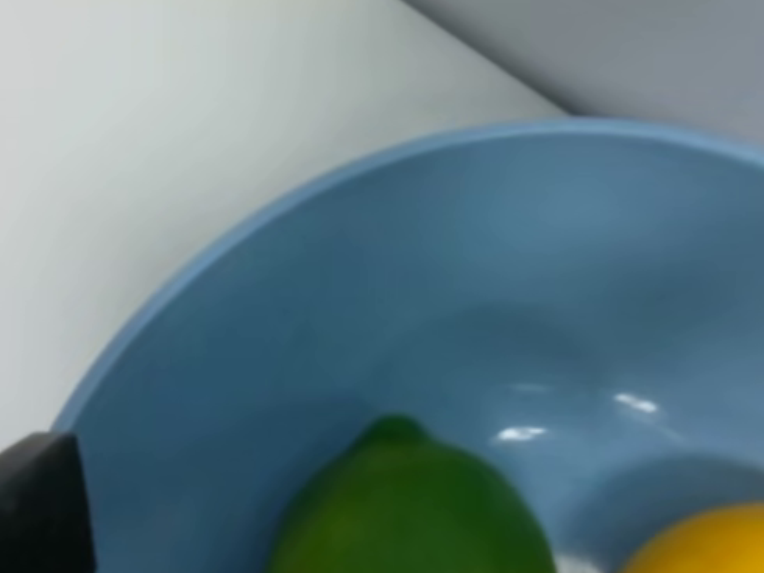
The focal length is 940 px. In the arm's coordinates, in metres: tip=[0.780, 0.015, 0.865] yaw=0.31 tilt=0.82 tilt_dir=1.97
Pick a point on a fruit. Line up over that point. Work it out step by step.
Fruit: pixel (747, 570)
Where the gripper would land: (510, 571)
Offset right in the picture ≈ 0.043 m
Offset up in the picture ≈ -0.001 m
Picture right, in the arm's axes = (cos(yaw), sin(yaw)) = (cos(0.31), sin(0.31)) = (0.952, 0.305)
Picture up, in the arm's axes = (-sin(yaw), cos(yaw)) = (-0.305, 0.952)
Move = offset right · picture right + offset up · picture up = 0.043 · (0.952, 0.305) + (-0.001) · (-0.305, 0.952) = (0.041, 0.012) m
Goal = tip + move = (0.780, 0.015) + (0.041, 0.012) = (0.821, 0.027) m
Length of the move = √(0.041² + 0.012²) = 0.043 m
Lined up before moving (within 0.02 m)? 0.043 ≥ 0.02, so no
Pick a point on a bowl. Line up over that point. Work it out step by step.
Bowl: pixel (658, 321)
Where the gripper would land: (510, 571)
Offset right in the picture ≈ 0.036 m
Offset up in the picture ≈ 0.059 m
Picture right, in the arm's axes = (cos(yaw), sin(yaw)) = (cos(0.31), sin(0.31)) = (0.952, 0.305)
Picture up, in the arm's axes = (-sin(yaw), cos(yaw)) = (-0.305, 0.952)
Move = offset right · picture right + offset up · picture up = 0.036 · (0.952, 0.305) + 0.059 · (-0.305, 0.952) = (0.016, 0.067) m
Goal = tip + move = (0.780, 0.015) + (0.016, 0.067) = (0.796, 0.082) m
Length of the move = √(0.016² + 0.067²) = 0.069 m
Lined up before moving (within 0.02 m)? 0.069 ≥ 0.02, so no
